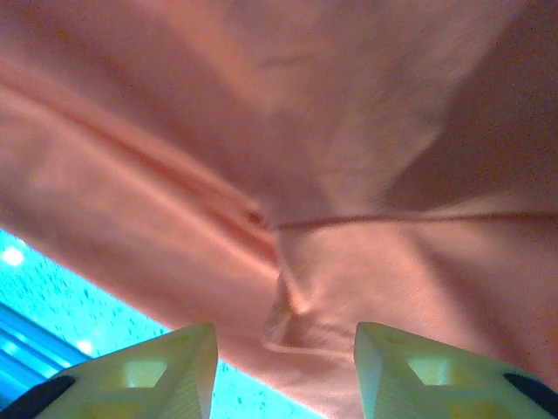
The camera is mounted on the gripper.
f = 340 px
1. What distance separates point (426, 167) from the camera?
5.4 in
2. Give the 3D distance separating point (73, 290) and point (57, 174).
3.4 in
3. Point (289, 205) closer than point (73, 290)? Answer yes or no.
Yes
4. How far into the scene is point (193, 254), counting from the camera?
7.6 in
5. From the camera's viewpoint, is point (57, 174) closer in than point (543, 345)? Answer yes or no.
No
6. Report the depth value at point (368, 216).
6.0 in
